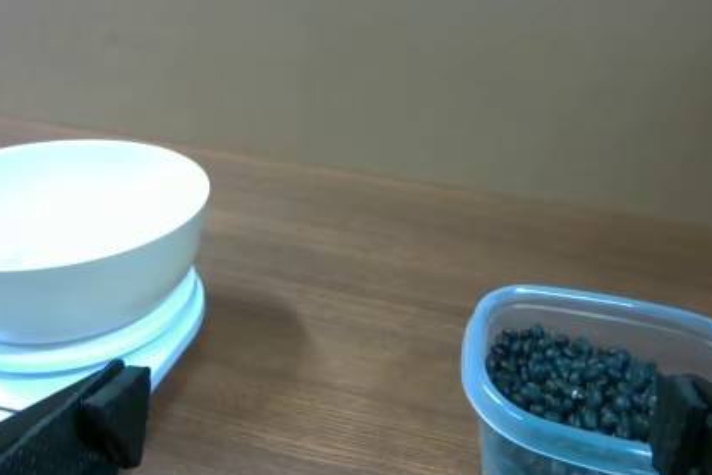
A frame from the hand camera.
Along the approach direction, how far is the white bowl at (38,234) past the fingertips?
Approx. 26.0 centimetres.
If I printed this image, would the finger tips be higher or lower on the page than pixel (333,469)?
Higher.
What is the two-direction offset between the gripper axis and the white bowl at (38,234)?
Left 25.0 centimetres; down 10.9 centimetres.
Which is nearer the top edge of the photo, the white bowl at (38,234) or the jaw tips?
The white bowl at (38,234).
